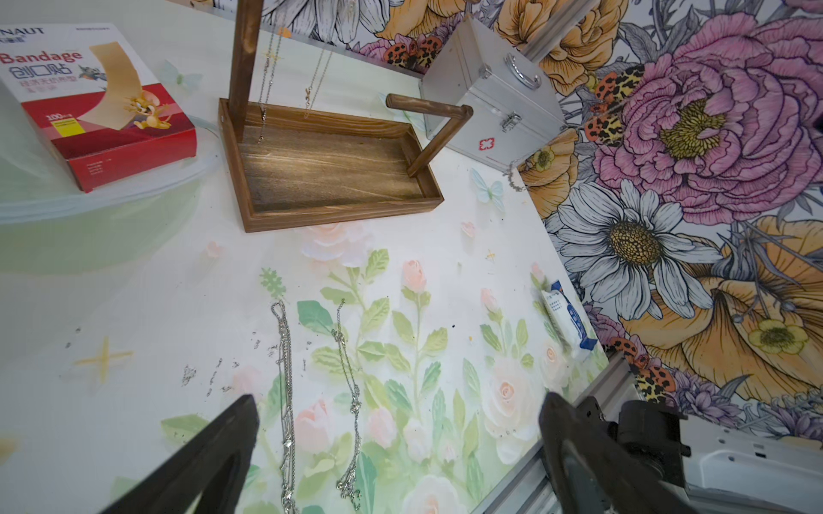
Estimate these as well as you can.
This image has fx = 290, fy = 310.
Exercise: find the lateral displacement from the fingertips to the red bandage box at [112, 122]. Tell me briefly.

That's 10.4 inches left.

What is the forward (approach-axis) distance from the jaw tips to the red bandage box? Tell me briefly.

That'd be 8.7 inches.

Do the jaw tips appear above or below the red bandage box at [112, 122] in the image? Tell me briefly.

The jaw tips appear below the red bandage box at [112, 122] in the image.

